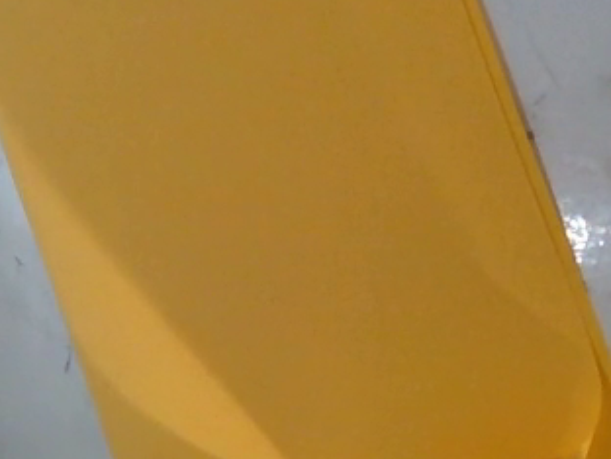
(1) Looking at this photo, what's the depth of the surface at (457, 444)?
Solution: I'd say 80 millimetres.
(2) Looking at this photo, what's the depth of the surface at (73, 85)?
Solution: I'd say 126 millimetres.
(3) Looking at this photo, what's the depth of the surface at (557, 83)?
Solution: I'd say 66 millimetres.
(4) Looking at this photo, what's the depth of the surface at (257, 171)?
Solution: I'd say 97 millimetres.
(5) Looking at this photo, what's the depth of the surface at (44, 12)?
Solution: I'd say 129 millimetres.
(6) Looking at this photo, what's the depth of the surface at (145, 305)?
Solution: I'd say 123 millimetres.
